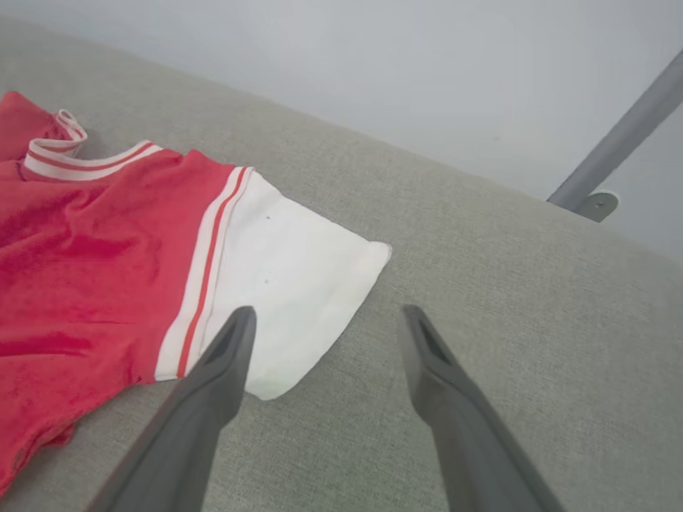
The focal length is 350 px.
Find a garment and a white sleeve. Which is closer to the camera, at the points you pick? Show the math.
Garment: pixel (65, 269), depth ≈ 20.9 cm
White sleeve: pixel (299, 267), depth ≈ 23.3 cm
Compare the depths: 20.9 < 23.3
Closer: garment
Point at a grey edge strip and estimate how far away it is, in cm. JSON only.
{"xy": [656, 105], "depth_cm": 36.9}
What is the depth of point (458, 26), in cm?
37.1
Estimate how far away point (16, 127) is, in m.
0.238
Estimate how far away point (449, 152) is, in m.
0.492
